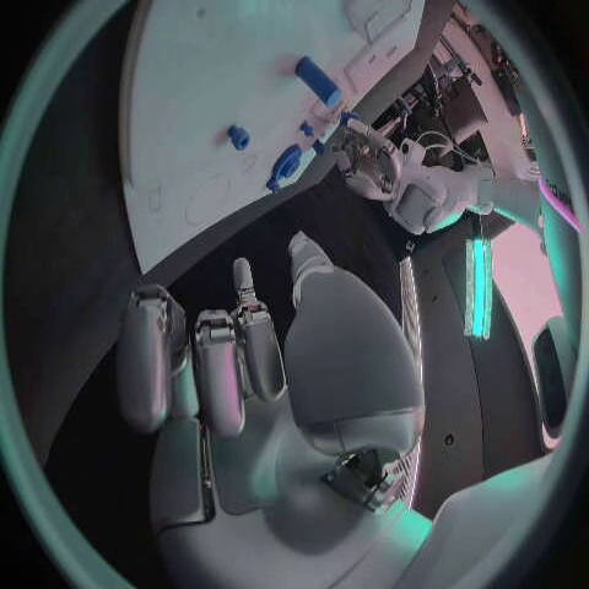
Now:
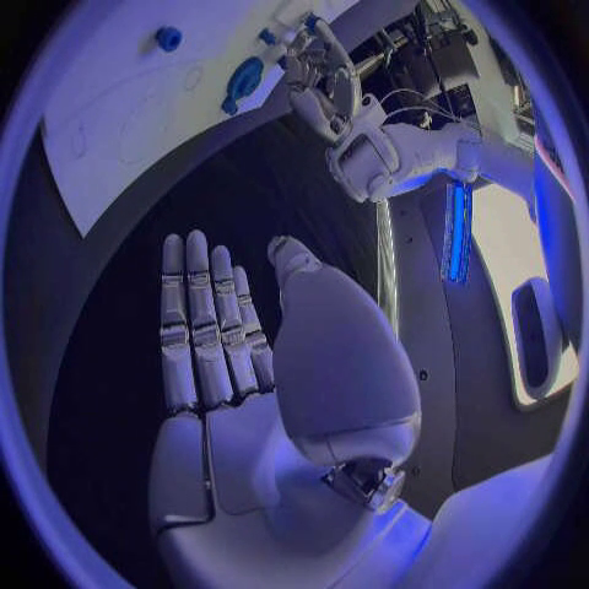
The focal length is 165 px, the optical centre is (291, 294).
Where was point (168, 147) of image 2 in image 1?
[223, 215]
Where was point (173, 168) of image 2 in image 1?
[222, 231]
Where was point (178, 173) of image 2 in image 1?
[225, 235]
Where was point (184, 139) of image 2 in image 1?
[236, 209]
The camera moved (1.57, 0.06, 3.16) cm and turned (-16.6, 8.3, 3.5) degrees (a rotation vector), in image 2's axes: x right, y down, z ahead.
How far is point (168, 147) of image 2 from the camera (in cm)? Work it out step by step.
In image 1: (223, 215)
Lens distortion: too large to triangulate
Depth by eye ≈ 14.1 cm
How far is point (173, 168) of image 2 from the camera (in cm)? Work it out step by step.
In image 1: (222, 231)
Lens distortion: too large to triangulate
Depth by eye ≈ 20.4 cm
